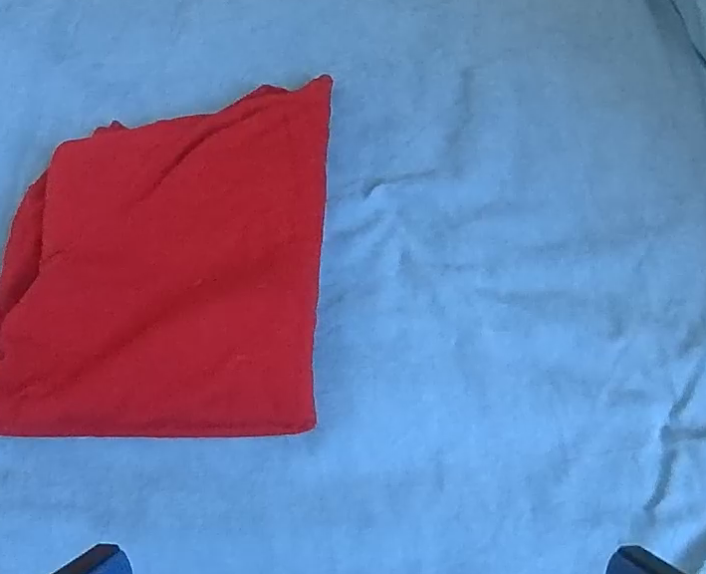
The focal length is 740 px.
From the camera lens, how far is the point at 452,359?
506 millimetres

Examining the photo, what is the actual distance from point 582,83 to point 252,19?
34.7 centimetres

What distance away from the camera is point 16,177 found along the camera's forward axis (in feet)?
2.069

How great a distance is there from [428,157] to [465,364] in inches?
7.91

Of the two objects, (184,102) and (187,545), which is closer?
(187,545)

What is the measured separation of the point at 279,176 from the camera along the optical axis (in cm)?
58.4

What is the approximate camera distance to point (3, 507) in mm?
446

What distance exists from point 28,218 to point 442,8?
18.48 inches

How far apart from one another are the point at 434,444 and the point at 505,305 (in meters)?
0.123

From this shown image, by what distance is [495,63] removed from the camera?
0.694m

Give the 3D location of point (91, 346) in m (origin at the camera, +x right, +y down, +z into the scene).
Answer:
(-0.183, 0.037, 0.492)

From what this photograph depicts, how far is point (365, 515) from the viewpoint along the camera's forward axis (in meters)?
0.443

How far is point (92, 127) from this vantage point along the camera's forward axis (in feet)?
2.179

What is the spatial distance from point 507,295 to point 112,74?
463 mm

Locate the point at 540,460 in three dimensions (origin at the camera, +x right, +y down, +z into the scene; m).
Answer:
(0.123, 0.112, 0.461)

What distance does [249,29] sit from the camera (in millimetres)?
746

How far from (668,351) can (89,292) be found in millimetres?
426

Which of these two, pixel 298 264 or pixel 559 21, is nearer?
pixel 298 264

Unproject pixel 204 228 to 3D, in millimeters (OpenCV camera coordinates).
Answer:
(-112, -46, 551)

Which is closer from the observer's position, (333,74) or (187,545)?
(187,545)

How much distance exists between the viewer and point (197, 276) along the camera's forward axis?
52.3 centimetres
